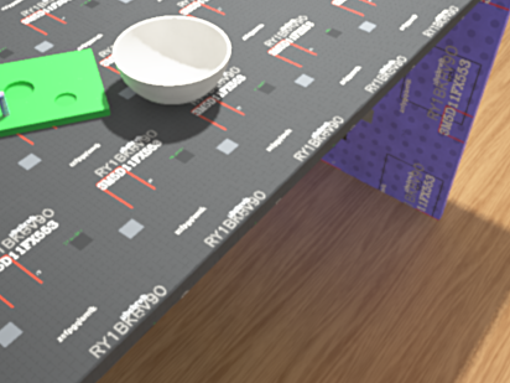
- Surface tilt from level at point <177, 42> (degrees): 58 deg
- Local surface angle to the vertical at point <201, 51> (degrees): 36 deg
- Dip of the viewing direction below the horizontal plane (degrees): 47 deg
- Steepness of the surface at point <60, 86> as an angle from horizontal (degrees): 0 deg
